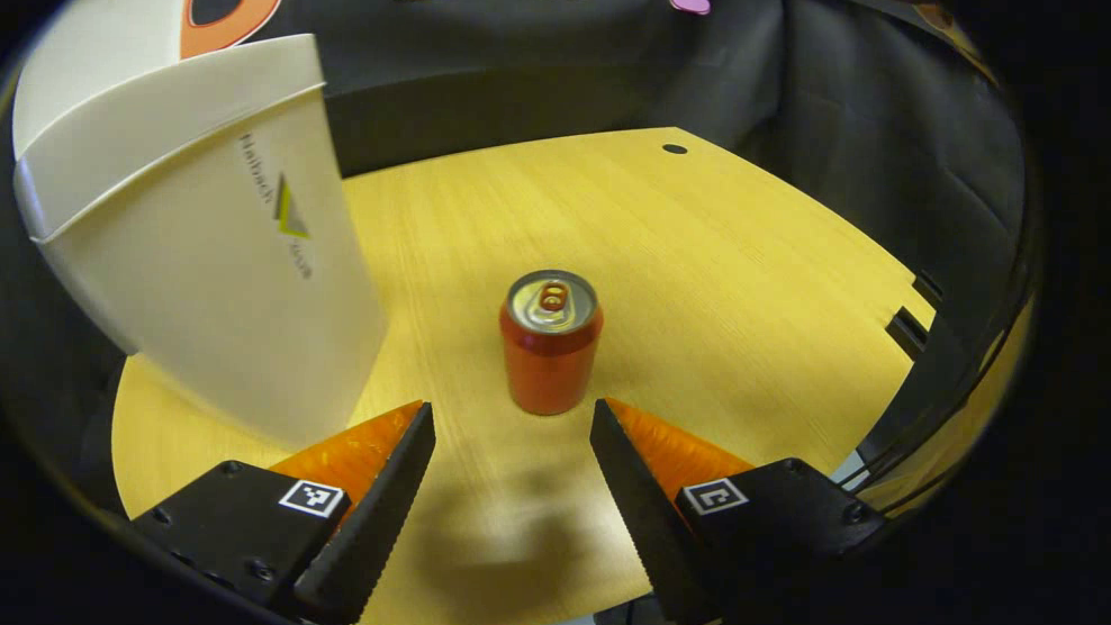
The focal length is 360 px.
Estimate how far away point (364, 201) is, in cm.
51.4
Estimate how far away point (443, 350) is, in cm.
29.4
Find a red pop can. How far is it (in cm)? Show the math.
Pixel: (549, 307)
Opposite edges: (503, 342), (596, 342)
Apparent size = 596 - 503 = 93 px
True size ≈ 5.1 cm
Distance = focal length * true size / apparent size = 360 * 5.1 / 93 = 19.7 cm
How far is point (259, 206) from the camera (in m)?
0.142
